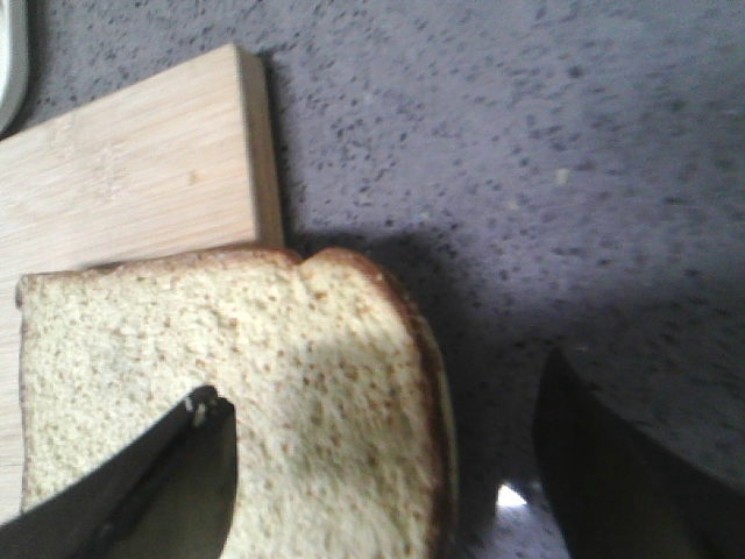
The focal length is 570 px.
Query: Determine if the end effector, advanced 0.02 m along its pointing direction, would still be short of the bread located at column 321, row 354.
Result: yep
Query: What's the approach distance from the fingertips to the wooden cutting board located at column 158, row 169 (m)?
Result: ~0.103 m
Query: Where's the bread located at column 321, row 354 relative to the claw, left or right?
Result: left
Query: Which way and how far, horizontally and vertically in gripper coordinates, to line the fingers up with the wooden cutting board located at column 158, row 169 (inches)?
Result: left by 3.1 in / up by 1.2 in
